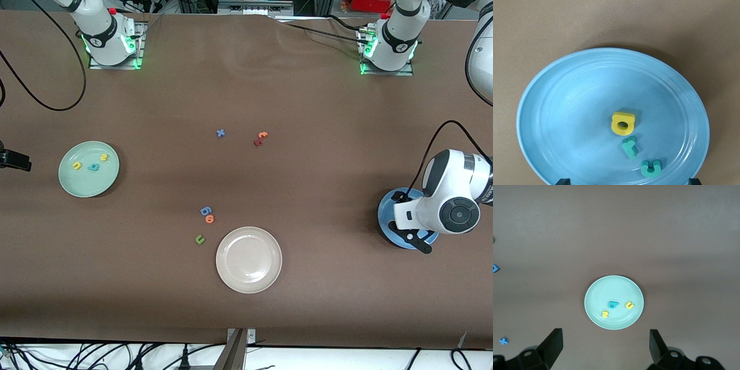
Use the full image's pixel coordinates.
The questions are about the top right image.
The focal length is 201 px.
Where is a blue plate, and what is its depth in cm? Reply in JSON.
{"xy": [564, 121], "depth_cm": 21.9}
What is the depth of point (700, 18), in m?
0.182
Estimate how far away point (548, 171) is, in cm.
23.0
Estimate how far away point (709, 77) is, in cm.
20.6
